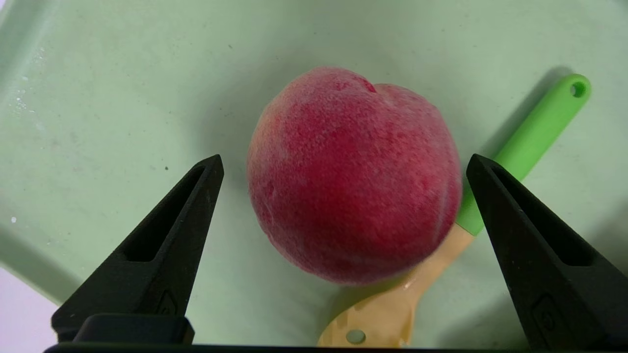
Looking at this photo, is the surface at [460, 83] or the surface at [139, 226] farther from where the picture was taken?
the surface at [460, 83]
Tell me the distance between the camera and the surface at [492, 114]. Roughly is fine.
0.14 m
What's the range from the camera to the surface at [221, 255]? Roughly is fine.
0.16 m
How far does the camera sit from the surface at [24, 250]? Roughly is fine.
0.16 m
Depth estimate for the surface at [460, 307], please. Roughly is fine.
0.16 m
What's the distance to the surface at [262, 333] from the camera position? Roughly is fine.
0.17 m
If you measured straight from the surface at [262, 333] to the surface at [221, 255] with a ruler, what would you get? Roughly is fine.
0.05 m
